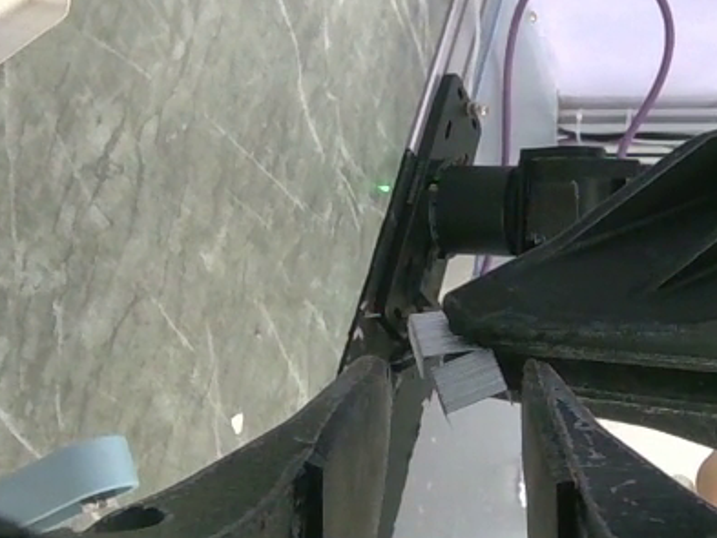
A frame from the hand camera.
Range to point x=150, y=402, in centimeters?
The distance between the lens and point x=150, y=402 is 34.2 centimeters.
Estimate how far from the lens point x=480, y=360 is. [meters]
The camera is separated from point x=480, y=360 by 0.153 meters.
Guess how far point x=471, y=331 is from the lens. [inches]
Point x=471, y=331 sits 5.9 inches from the camera.
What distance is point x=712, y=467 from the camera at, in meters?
The estimated depth of point x=712, y=467 from the camera is 1.110 meters.
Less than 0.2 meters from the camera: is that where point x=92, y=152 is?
No.
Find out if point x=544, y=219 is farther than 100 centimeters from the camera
No.
